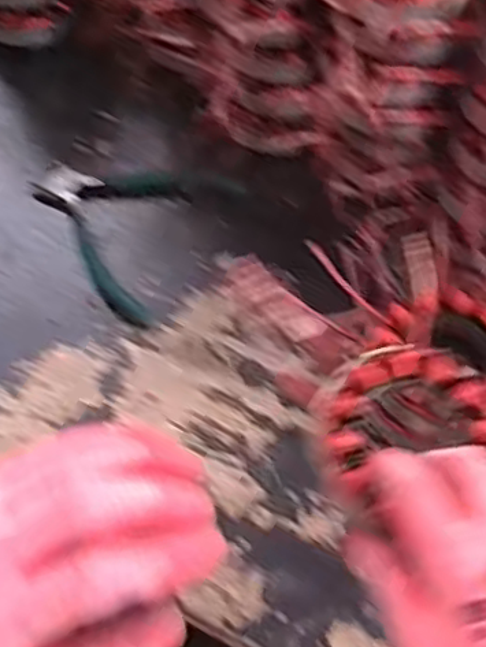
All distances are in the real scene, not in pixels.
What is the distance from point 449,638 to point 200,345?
0.873 feet

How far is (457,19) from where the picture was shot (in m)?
0.449

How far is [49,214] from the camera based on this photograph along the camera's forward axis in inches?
22.65

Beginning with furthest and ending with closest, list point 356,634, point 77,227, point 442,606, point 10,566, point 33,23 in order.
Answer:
point 33,23 → point 77,227 → point 356,634 → point 442,606 → point 10,566

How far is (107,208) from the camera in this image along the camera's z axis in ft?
1.911

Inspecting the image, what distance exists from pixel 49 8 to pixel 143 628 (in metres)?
0.524

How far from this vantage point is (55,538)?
26.9 centimetres

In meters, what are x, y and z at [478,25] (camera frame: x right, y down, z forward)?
(0.132, -0.167, 0.449)

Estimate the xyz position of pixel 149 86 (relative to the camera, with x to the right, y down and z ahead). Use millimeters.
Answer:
(-73, -185, 630)

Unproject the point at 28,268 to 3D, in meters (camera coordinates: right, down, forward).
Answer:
(-0.147, -0.037, 0.551)

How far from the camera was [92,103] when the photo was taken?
626mm

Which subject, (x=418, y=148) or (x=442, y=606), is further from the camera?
(x=418, y=148)

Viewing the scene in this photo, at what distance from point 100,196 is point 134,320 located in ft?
0.365

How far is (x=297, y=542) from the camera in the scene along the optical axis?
1.484ft

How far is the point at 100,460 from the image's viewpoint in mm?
295

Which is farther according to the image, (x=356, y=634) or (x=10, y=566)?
(x=356, y=634)

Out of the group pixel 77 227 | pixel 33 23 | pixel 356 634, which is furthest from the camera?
pixel 33 23

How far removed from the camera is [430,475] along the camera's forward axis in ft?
1.091

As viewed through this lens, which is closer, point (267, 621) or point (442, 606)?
point (442, 606)

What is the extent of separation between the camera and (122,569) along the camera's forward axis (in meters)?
0.267

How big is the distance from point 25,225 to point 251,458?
23.8 centimetres

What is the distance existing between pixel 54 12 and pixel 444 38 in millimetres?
342

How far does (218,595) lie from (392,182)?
0.909ft
